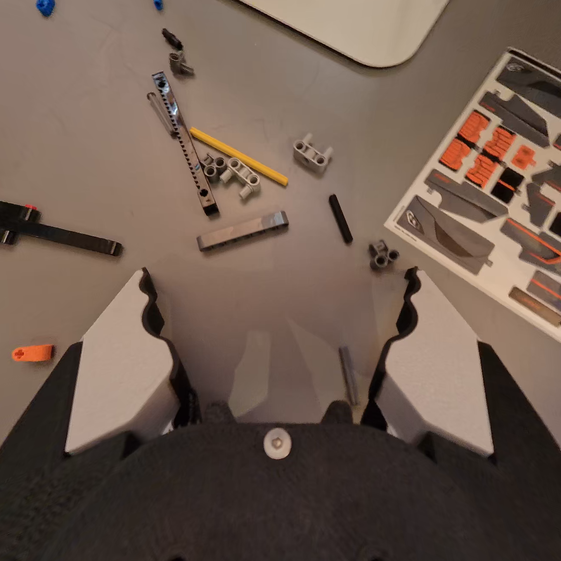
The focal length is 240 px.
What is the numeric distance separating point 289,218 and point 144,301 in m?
0.093

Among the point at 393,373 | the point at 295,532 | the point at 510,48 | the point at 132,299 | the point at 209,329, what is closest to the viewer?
the point at 295,532

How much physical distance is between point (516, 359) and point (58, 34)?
36.4 centimetres

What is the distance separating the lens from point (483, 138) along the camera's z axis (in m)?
0.153

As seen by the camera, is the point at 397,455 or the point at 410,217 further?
the point at 410,217

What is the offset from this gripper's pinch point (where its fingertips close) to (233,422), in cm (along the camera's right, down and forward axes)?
(-1.2, 4.9, -9.7)

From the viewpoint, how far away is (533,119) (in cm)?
15.5

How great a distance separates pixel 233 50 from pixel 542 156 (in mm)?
217

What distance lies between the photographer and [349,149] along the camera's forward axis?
6.02 inches

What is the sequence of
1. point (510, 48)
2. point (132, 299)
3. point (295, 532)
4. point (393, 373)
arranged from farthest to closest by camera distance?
1. point (510, 48)
2. point (132, 299)
3. point (393, 373)
4. point (295, 532)

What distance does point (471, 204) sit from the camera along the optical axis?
5.76 inches

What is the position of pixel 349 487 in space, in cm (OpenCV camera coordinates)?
(1.3, 3.8, 4.3)

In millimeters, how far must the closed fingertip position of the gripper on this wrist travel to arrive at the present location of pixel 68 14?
232

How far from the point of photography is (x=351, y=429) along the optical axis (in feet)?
0.170

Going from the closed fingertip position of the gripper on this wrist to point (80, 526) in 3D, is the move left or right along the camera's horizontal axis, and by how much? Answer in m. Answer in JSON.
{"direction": "left", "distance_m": 0.034}

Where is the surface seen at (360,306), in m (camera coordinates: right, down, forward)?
(0.047, 0.015, 0.138)

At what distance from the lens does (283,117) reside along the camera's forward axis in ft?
0.514

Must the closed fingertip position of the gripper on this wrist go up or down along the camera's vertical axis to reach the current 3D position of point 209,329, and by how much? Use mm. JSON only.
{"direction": "down", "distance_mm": 43}

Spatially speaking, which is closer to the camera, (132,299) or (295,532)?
(295,532)

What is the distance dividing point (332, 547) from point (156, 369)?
57 millimetres

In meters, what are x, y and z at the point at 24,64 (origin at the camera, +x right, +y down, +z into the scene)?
(-0.176, -0.149, 0.162)

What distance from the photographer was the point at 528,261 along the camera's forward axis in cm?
14.1

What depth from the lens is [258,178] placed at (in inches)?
5.59

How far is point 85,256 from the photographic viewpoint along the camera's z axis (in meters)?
0.143

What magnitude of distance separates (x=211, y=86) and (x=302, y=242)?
0.412 feet
